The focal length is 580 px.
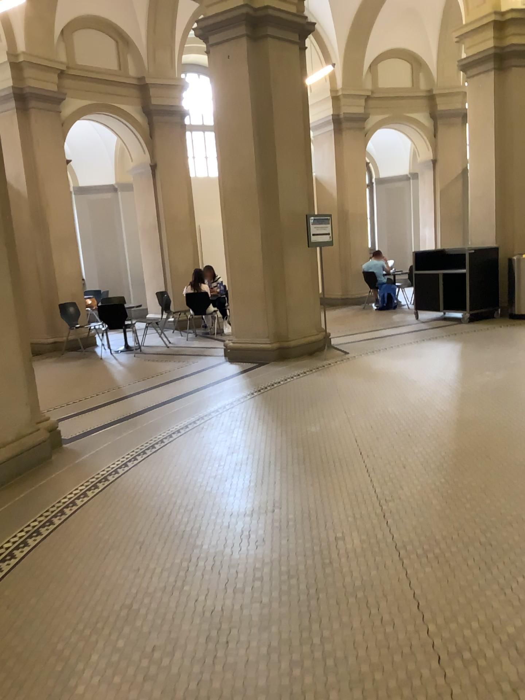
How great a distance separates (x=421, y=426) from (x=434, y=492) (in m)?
1.20

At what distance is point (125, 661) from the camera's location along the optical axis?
7.00 ft

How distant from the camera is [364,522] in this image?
3043 mm

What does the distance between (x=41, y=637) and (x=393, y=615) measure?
1.39 metres

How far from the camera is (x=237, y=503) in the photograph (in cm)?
339

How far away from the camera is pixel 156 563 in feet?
9.18

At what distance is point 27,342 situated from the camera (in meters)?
4.53

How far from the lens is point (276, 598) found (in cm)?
245

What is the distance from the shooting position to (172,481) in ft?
12.4

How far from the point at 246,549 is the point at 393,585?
75cm

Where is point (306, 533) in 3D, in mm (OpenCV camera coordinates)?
(217, 944, 2980)

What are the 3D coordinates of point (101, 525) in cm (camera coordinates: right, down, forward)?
(-90, 98, 324)

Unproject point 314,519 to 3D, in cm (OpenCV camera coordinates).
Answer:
(27, 92, 312)

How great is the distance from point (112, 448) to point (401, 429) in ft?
7.32

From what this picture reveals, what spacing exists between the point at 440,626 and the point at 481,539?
715mm

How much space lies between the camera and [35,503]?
3617 millimetres

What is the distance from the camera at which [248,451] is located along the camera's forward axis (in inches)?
167
